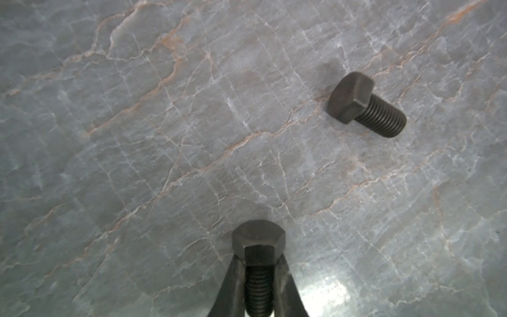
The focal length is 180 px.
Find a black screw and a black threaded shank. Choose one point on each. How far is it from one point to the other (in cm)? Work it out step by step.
Black screw: pixel (352, 103), depth ≈ 8.8 cm
Black threaded shank: pixel (381, 118), depth ≈ 9.6 cm
Difference in the image plane ≈ 2.0 cm
Depth difference = 9.6 − 8.8 = 0.8 cm
Distance = √(difference in the image plane² + depth difference²) = √(2.0² + 0.8²) = 2.2 cm
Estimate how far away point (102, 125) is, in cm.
9.8
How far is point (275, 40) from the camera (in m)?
0.110
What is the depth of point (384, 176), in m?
0.110
